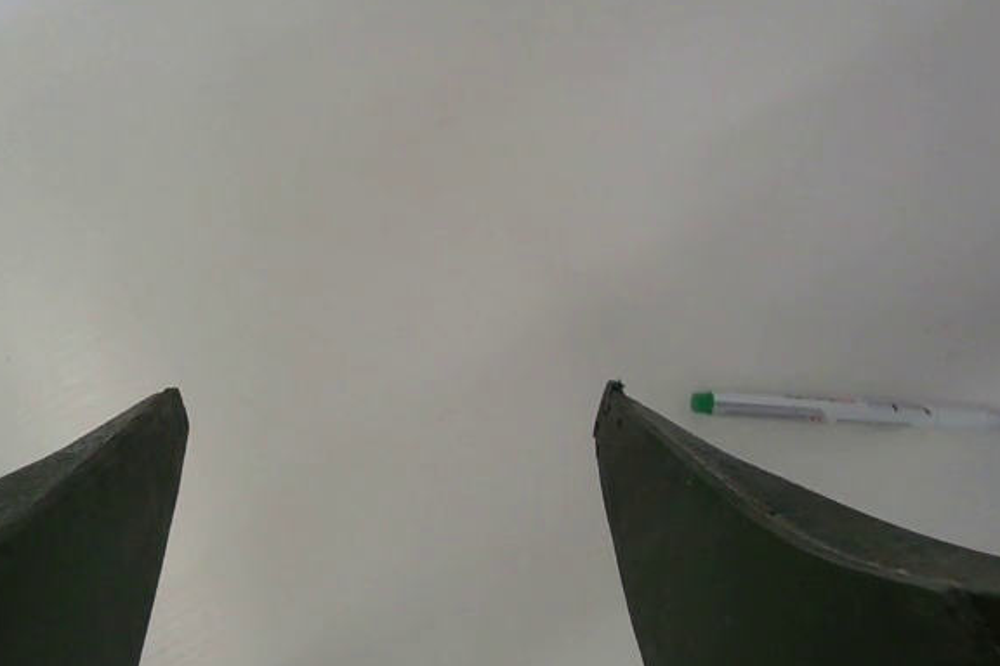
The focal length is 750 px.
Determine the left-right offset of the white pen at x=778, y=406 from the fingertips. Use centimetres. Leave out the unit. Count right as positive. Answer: 16.9
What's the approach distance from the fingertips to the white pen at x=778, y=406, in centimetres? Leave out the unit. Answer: 9.6
